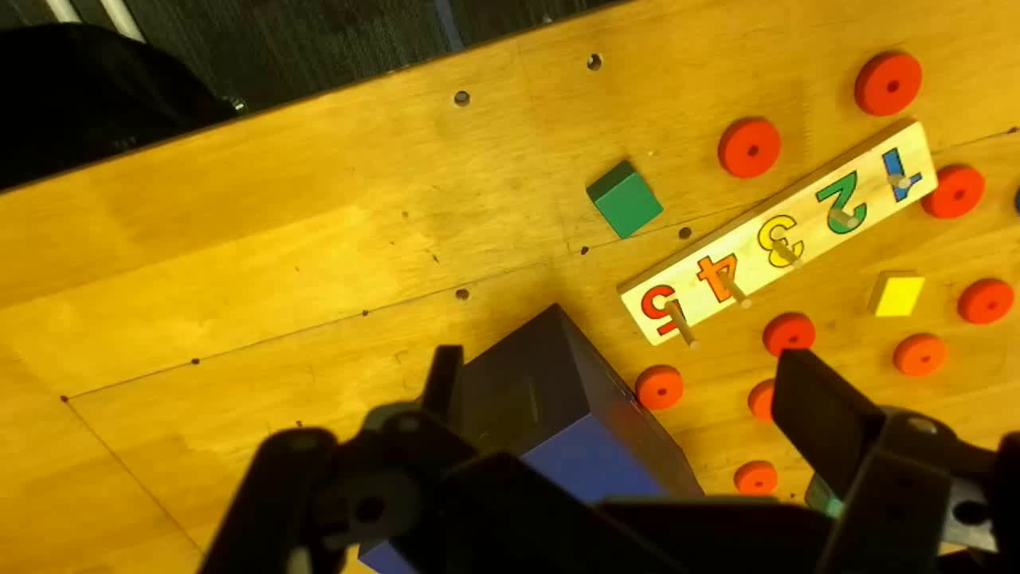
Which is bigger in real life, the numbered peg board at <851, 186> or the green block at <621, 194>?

numbered peg board

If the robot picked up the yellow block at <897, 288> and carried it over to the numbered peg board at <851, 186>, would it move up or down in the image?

up

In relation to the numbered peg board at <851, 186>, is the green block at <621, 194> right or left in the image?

left

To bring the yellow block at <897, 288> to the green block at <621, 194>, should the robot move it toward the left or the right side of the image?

left

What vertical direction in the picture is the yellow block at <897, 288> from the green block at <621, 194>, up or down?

down

